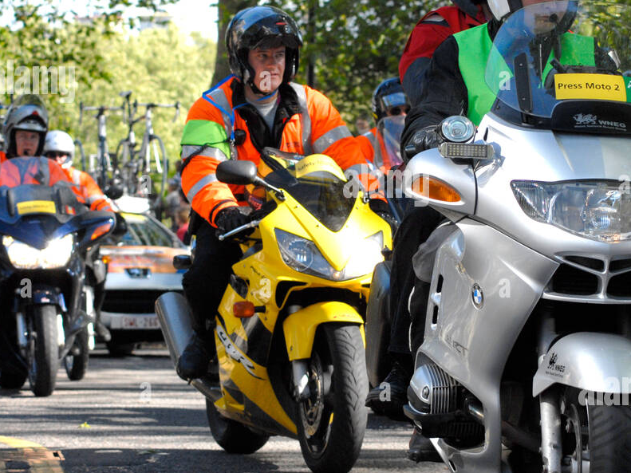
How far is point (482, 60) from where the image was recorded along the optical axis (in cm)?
526

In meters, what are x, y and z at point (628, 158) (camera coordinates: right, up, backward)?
(0.87, 0.22, -4.42)

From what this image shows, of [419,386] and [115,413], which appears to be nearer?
[419,386]

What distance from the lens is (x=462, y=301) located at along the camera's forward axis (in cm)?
471

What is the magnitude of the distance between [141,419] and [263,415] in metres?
2.78

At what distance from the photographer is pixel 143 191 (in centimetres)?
2918

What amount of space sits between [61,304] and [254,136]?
13.2ft

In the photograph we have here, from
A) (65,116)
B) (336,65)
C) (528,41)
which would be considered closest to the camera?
(528,41)

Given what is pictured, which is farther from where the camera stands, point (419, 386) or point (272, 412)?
point (272, 412)

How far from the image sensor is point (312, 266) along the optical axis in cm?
686

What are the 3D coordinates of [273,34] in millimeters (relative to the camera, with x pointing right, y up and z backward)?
(-199, 950, -7520)

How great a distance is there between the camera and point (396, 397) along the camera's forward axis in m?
5.42

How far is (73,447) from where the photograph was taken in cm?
839

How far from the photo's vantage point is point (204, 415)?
33.2 ft

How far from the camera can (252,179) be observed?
6.79 meters

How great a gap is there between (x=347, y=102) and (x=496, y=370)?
2620cm

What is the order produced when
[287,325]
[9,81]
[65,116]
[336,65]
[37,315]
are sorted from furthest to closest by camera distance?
1. [65,116]
2. [9,81]
3. [336,65]
4. [37,315]
5. [287,325]

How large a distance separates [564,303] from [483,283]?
0.81 ft

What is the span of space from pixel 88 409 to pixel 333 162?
4.05 m

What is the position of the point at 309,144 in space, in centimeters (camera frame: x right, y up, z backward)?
(-3, 45, -782)

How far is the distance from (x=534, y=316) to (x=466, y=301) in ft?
0.76

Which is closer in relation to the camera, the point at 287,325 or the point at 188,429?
the point at 287,325

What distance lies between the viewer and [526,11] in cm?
482
